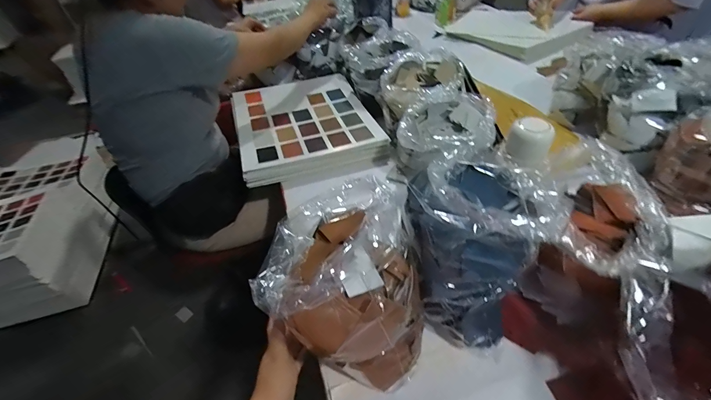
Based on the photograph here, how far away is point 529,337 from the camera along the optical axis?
1.724ft

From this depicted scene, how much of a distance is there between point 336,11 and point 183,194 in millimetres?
753

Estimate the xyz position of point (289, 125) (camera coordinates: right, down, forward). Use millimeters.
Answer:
(-182, -204, 913)

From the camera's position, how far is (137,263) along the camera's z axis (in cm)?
162.7

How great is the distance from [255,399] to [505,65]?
4.262ft

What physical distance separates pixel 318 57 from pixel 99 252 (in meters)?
1.261

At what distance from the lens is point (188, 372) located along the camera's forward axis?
109.3 centimetres

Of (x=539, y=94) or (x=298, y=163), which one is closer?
(x=298, y=163)

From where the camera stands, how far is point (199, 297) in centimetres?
147.6

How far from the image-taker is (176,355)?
4.577 feet

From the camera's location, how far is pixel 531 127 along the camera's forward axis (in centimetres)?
54.0

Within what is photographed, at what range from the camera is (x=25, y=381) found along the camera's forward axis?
1.311 m

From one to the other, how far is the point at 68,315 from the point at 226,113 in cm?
125.1

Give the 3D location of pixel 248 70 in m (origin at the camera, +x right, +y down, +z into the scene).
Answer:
(-0.291, -0.352, 0.899)

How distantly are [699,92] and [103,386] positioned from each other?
2071mm

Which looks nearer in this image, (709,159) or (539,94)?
(709,159)

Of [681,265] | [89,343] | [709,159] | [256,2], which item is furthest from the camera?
[256,2]

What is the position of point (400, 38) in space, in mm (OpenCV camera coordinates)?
(137, -492, 1007)

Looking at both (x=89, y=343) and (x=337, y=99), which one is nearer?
(x=337, y=99)

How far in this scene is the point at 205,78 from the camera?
785mm

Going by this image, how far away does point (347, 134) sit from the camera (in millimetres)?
885

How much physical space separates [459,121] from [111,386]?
1659 millimetres

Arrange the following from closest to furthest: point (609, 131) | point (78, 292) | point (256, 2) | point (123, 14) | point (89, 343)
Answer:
point (123, 14)
point (609, 131)
point (78, 292)
point (89, 343)
point (256, 2)
